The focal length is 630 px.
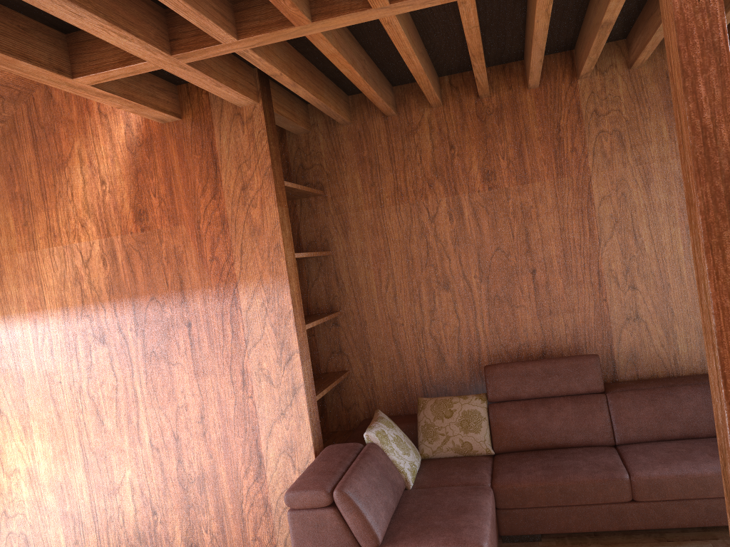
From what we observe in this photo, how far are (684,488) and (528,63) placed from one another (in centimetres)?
218

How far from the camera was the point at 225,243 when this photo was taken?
3.20 metres

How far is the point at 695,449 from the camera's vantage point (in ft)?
10.0

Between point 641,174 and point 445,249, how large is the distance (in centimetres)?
118

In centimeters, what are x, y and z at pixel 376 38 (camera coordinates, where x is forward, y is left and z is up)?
(295, -1, 111)

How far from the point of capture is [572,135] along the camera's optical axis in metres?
3.62

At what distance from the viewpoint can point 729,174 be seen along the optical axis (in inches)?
18.6

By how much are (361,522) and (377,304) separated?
1606 mm

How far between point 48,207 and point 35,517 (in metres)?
1.73

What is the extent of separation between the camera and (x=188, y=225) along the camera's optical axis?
10.6 feet

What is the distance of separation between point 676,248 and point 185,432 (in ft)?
9.38

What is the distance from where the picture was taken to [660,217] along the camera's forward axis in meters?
3.54

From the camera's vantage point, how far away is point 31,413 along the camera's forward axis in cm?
350

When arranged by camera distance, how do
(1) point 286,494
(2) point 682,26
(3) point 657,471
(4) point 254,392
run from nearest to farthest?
(2) point 682,26 < (1) point 286,494 < (3) point 657,471 < (4) point 254,392

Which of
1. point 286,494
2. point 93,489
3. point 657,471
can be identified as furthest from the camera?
point 93,489

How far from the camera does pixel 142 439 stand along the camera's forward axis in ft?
11.0

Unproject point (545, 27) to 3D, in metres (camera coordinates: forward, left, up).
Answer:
(2.61, -0.70, 1.03)

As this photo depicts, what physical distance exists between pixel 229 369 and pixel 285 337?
0.35 m

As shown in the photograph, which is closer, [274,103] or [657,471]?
[657,471]

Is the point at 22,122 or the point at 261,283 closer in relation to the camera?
the point at 261,283

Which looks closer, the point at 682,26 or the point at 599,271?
the point at 682,26

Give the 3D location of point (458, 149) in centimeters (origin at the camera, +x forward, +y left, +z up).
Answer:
(376, -49, 76)

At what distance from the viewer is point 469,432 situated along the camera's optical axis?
3444 mm
